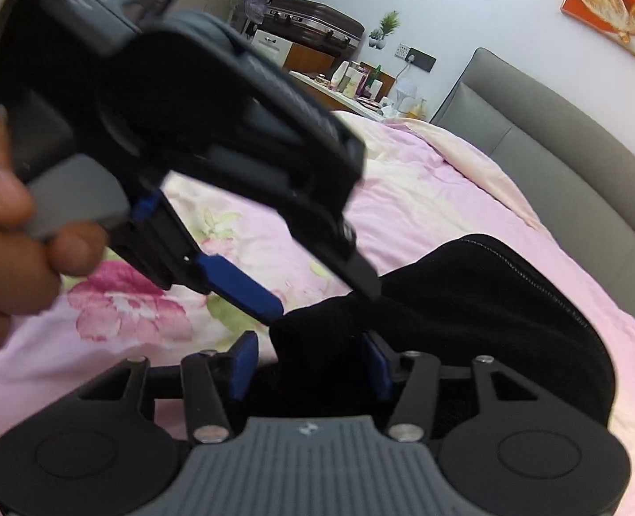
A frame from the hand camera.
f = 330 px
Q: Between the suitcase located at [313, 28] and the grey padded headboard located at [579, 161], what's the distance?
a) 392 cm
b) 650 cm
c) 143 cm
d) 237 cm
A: c)
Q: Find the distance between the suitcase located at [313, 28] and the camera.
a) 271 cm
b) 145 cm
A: b)
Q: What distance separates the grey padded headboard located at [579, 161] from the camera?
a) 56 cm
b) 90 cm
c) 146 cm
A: b)
